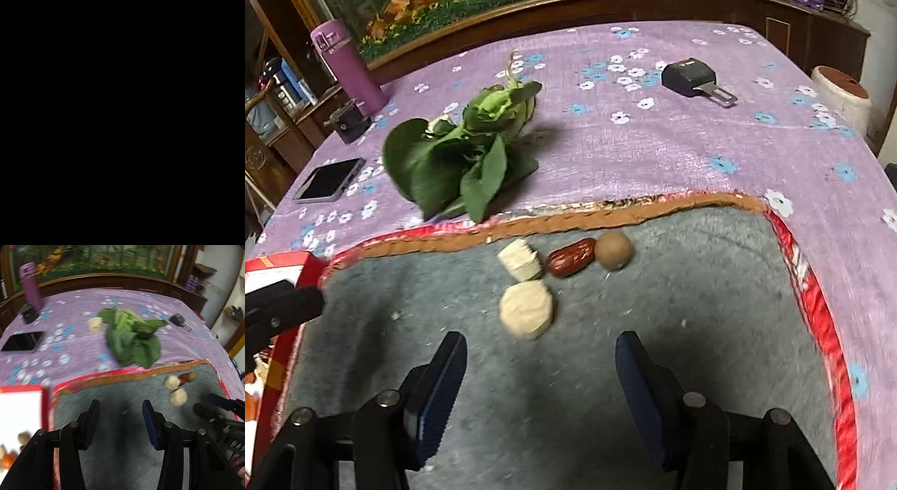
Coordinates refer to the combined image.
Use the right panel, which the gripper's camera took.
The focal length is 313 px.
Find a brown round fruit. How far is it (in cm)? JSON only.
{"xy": [613, 251], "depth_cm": 16.6}
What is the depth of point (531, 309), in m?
0.163
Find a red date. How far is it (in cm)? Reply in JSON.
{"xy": [571, 257], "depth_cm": 17.8}
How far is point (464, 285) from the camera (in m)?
0.201
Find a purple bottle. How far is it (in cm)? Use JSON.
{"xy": [347, 65], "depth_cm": 40.8}
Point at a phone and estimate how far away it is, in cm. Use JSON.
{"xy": [330, 180], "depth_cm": 37.3}
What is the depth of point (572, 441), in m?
0.135
